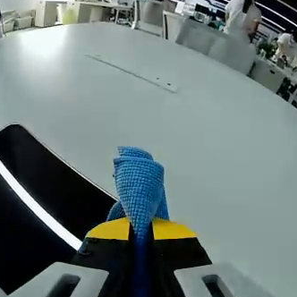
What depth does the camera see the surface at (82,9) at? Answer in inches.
117 inches.

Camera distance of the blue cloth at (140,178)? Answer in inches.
4 inches.

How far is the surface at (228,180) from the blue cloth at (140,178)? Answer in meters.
0.21 meters.

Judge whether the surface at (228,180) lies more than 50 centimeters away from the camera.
No.

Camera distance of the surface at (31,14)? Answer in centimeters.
318 centimeters.

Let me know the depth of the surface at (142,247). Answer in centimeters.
9 centimeters.

